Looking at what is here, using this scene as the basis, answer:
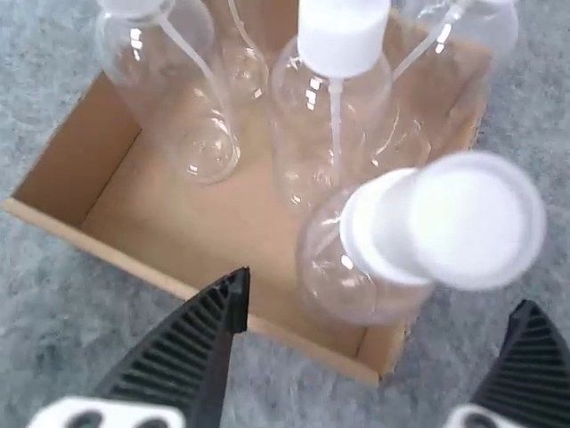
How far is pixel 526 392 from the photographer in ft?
0.266

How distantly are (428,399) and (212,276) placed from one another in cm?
11.6

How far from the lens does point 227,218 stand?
21.3cm

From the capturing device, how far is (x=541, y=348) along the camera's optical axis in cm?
9.2

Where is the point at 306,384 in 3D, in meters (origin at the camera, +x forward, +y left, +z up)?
(0.184, -0.006, -0.078)

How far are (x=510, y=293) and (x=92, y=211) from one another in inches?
8.58

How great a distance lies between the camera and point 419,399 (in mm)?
183

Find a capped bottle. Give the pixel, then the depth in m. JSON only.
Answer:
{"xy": [427, 231], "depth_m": 0.060}

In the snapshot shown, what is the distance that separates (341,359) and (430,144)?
5.49 inches

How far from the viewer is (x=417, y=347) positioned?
191 millimetres

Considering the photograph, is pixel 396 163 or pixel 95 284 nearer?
pixel 95 284

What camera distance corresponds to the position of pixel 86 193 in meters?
0.202

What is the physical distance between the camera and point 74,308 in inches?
7.67

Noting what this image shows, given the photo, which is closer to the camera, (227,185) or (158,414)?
(158,414)

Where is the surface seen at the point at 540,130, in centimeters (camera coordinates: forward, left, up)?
(23.6, -14.4, 4.9)

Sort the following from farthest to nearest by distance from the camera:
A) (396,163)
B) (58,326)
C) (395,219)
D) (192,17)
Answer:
(396,163), (58,326), (192,17), (395,219)

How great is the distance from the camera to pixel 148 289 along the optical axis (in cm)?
19.9

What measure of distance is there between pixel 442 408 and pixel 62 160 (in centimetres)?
20.2
